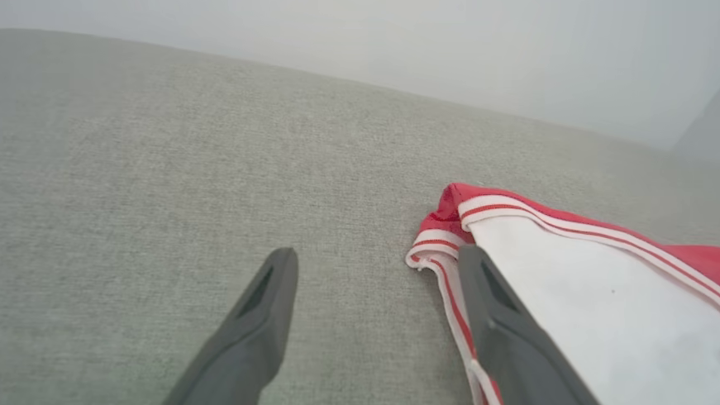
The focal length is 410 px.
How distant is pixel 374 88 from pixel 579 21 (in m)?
0.378

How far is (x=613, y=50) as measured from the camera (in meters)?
0.594

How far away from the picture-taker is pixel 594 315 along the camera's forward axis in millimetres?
173

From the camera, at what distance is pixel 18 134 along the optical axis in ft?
0.809

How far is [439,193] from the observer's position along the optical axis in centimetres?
26.8

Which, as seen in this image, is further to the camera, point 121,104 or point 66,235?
point 121,104

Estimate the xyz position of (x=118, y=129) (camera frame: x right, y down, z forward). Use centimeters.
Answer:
(-15.0, -4.6, 26.3)

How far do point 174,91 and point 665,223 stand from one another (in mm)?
398

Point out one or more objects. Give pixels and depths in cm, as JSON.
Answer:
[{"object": "sleeve", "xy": [602, 302], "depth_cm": 17.7}]

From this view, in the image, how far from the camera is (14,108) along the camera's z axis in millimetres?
267

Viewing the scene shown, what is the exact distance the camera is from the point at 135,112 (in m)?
0.281

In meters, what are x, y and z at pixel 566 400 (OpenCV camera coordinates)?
(0.033, 0.031, 0.059)

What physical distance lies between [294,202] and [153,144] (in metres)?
0.098

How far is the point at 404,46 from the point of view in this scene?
1.908ft

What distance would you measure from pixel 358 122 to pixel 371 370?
0.207m

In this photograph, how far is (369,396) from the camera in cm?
16.3

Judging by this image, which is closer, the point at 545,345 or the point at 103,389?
the point at 545,345

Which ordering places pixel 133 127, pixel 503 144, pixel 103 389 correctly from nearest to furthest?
pixel 103 389, pixel 133 127, pixel 503 144
